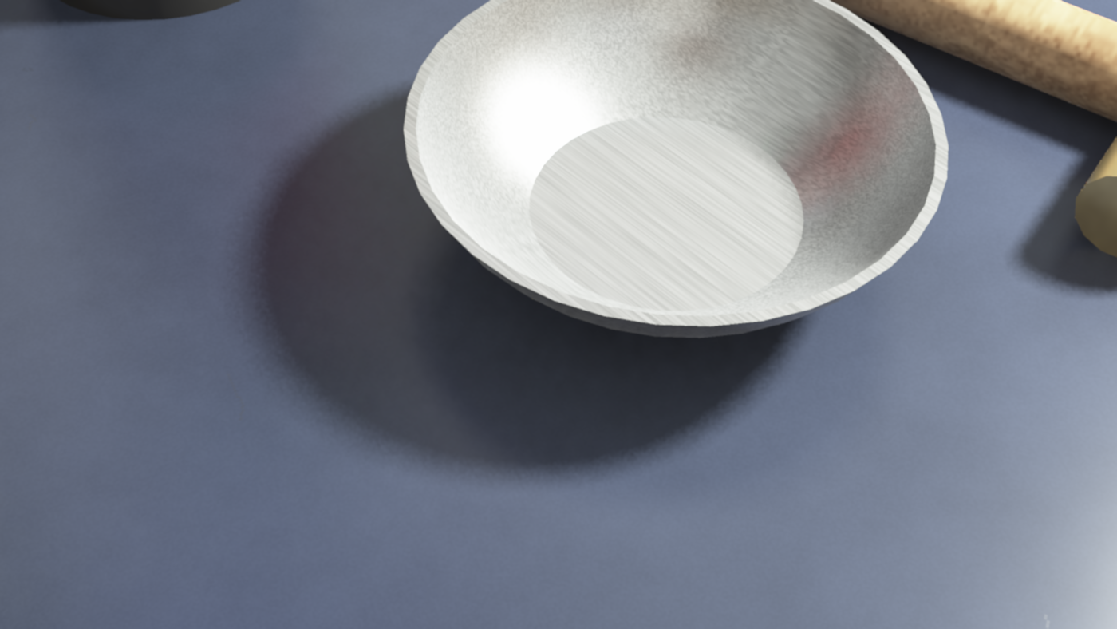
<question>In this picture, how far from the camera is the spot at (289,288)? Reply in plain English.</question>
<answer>The depth of the spot at (289,288) is 37.5 centimeters.</answer>
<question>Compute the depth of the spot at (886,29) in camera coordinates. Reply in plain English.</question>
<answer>The estimated depth of the spot at (886,29) from the camera is 44.9 centimeters.</answer>
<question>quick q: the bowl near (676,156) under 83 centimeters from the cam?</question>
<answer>yes</answer>
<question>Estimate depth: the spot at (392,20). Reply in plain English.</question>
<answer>The spot at (392,20) sits 44.7 centimeters from the camera.</answer>
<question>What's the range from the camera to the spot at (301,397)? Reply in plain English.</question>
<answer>The spot at (301,397) appears at a camera distance of 35.2 centimeters.</answer>
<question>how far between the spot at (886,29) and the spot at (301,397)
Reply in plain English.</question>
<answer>The vector from the spot at (886,29) to the spot at (301,397) has a length of 21.5 centimeters.</answer>
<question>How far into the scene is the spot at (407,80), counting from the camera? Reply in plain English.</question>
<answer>The camera is separated from the spot at (407,80) by 42.9 centimeters.</answer>
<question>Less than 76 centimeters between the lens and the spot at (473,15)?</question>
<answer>yes</answer>
